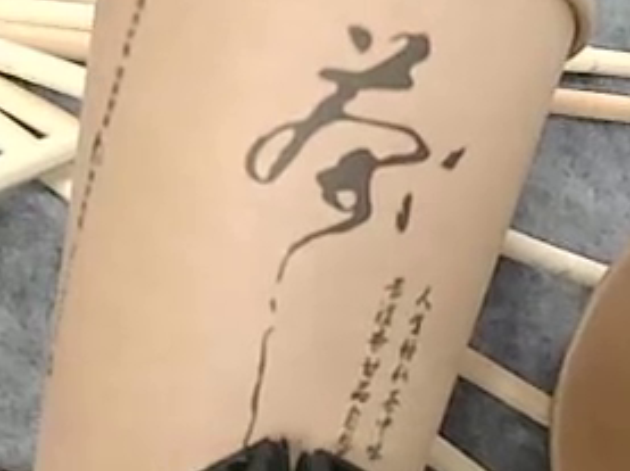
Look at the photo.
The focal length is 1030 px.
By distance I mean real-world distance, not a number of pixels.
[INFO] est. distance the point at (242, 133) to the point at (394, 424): 4.6 cm.
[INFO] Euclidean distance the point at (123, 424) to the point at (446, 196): 5.2 cm.
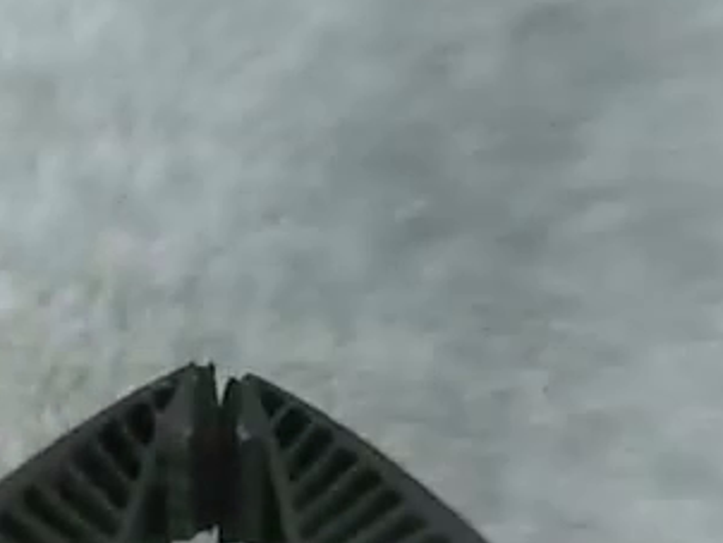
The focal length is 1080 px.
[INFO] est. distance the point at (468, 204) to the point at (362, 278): 2.5 cm.
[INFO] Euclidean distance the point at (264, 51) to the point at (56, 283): 5.8 cm.
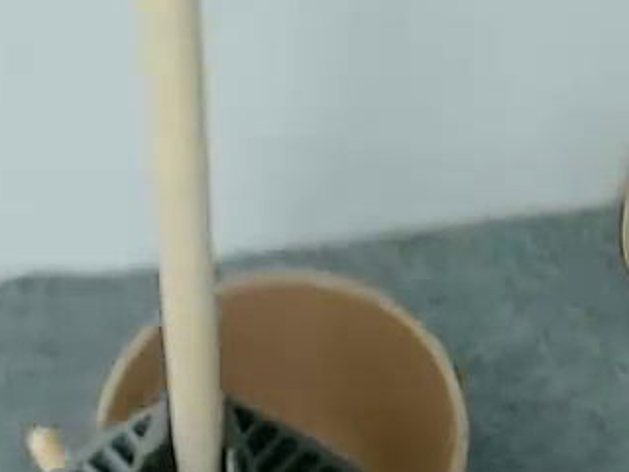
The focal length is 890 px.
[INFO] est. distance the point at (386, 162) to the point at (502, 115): 5.6 cm.
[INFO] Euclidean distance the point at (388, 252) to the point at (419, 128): 6.4 cm.
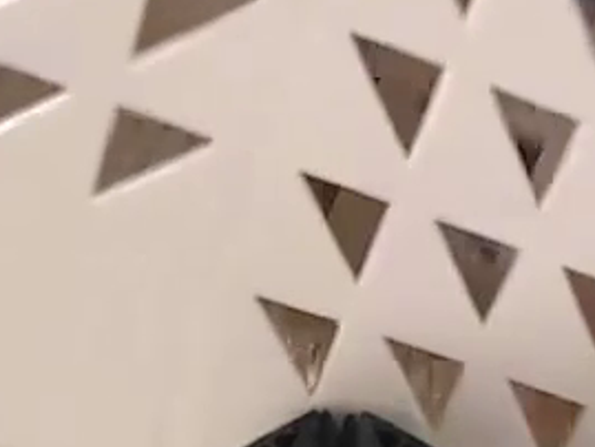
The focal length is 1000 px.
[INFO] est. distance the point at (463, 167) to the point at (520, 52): 1.7 cm.
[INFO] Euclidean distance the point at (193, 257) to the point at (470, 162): 4.0 cm.
